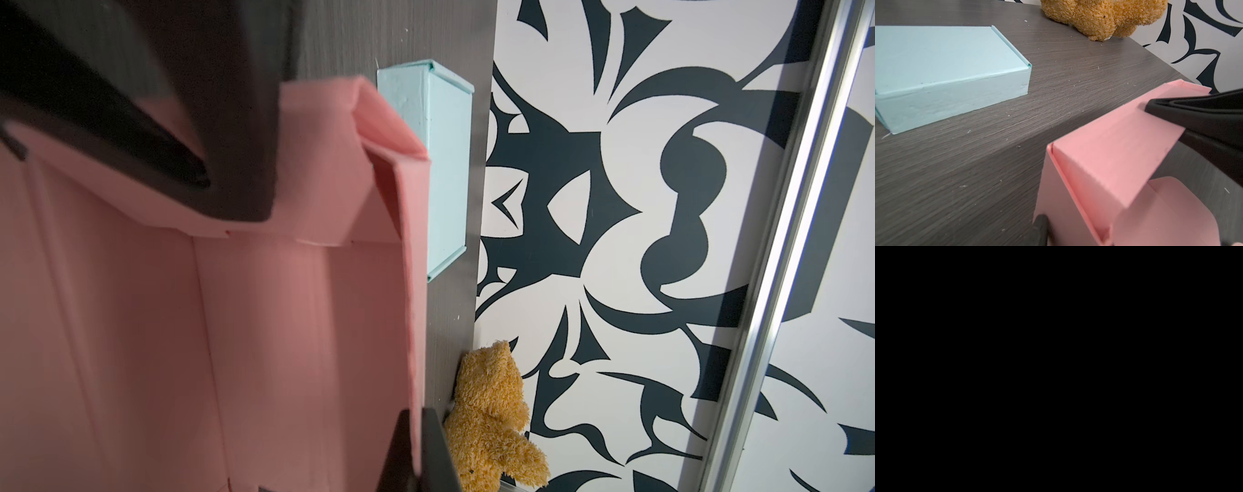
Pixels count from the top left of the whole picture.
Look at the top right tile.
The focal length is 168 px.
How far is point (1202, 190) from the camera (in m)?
0.234
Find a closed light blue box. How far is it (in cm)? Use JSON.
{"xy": [936, 70], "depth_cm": 16.2}
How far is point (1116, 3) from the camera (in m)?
0.414
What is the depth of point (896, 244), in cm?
11.2
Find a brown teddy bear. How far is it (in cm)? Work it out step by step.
Position in the image: (1100, 7)
Edges: (1044, 13), (1164, 13)
Apparent size = 1164 - 1044 = 120 px
True size ~ 29.8 cm
Depth = focal length * true size / apparent size = 168 * 29.8 / 120 = 41.7 cm
